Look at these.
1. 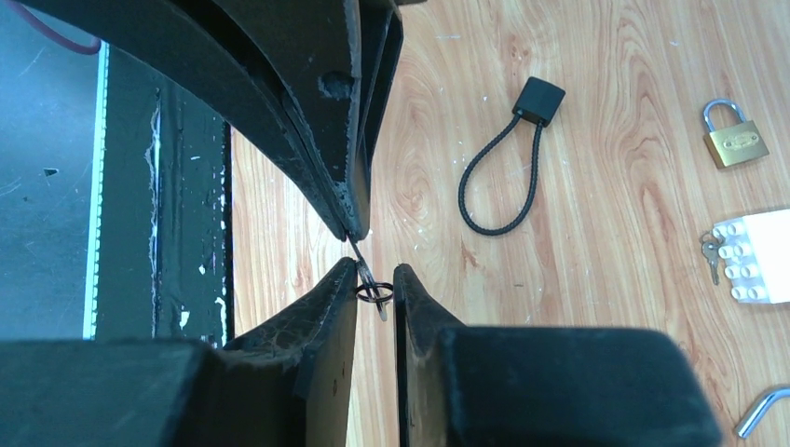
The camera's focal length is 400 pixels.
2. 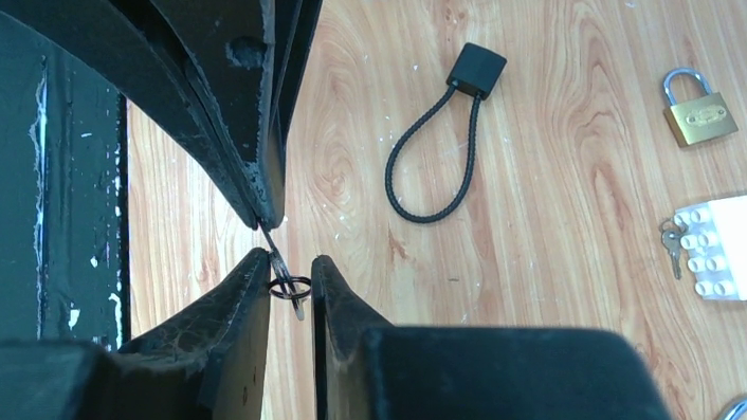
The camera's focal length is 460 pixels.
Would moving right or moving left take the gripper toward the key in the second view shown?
right
